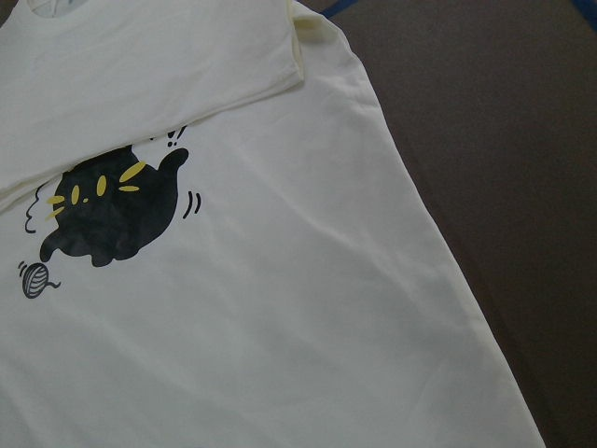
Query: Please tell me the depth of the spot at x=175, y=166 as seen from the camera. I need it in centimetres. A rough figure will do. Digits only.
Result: 35
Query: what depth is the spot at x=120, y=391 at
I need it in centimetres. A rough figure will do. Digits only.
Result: 30
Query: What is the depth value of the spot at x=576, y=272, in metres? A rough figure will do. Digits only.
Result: 0.22
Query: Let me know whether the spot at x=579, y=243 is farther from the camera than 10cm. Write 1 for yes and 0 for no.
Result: 1
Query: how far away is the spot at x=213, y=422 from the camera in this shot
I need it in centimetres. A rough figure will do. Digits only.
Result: 27
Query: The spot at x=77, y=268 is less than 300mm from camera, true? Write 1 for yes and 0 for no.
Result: 0
